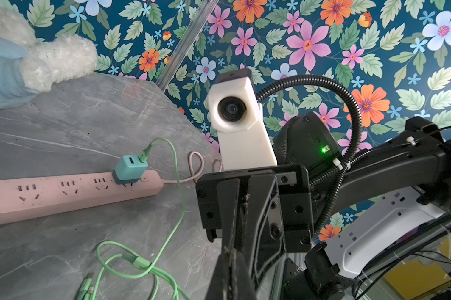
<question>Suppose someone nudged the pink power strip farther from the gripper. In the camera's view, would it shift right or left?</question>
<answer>left</answer>
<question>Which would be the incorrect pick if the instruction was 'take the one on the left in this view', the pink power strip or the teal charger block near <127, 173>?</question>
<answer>the teal charger block</answer>
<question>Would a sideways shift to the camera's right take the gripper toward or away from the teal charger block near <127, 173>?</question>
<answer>away from</answer>
